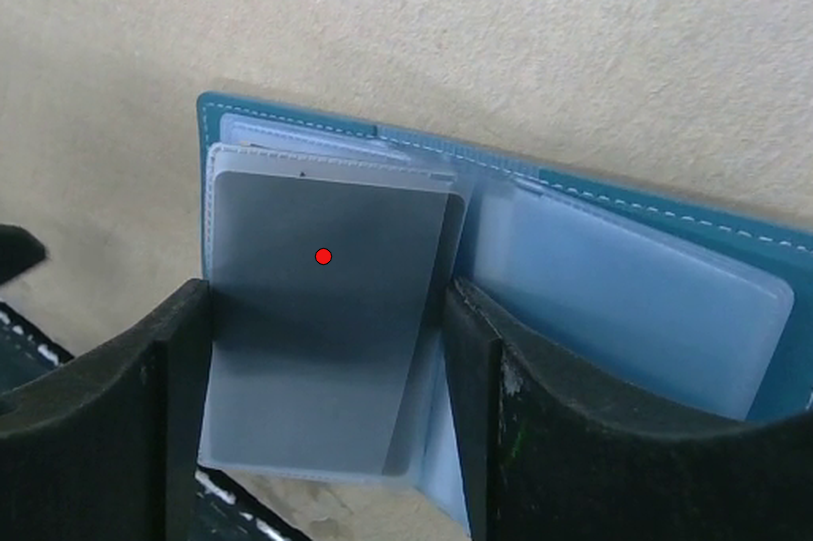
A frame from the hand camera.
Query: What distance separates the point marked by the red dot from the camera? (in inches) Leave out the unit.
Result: 5.5
